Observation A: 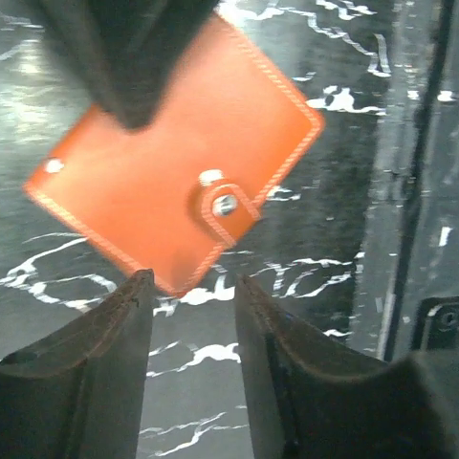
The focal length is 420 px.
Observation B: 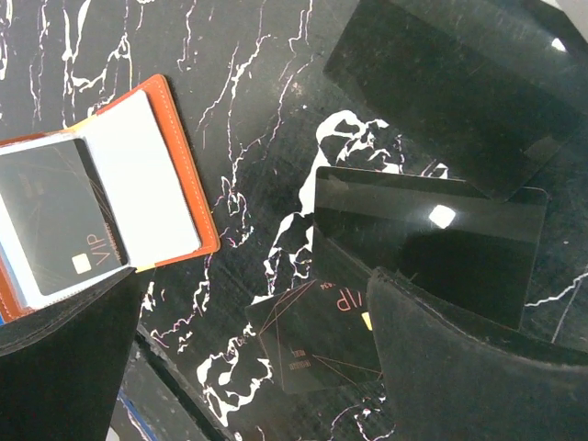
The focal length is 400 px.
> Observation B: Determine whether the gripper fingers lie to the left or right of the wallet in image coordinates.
right
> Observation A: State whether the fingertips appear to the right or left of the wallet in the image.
right
